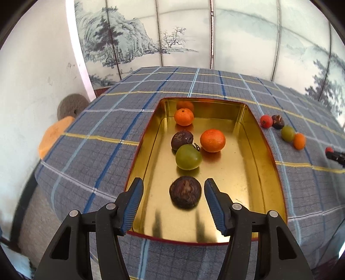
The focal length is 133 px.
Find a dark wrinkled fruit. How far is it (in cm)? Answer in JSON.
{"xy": [185, 192], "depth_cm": 14.4}
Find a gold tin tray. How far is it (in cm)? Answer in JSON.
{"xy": [248, 194], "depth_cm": 15.7}
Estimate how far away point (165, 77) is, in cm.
48.4
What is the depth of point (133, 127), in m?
0.272
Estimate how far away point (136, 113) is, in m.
0.312
